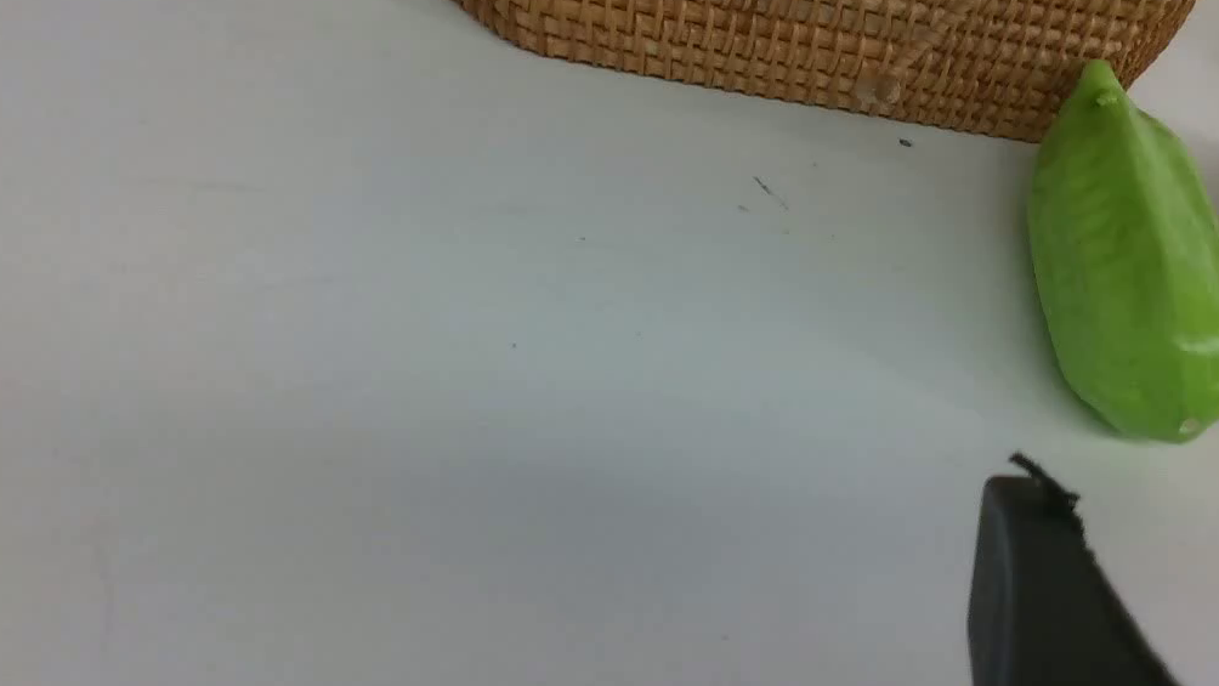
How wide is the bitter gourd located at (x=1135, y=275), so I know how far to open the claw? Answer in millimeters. Somewhere near 49 millimeters.
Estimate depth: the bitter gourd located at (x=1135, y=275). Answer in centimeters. I'd say 27.3 centimeters.
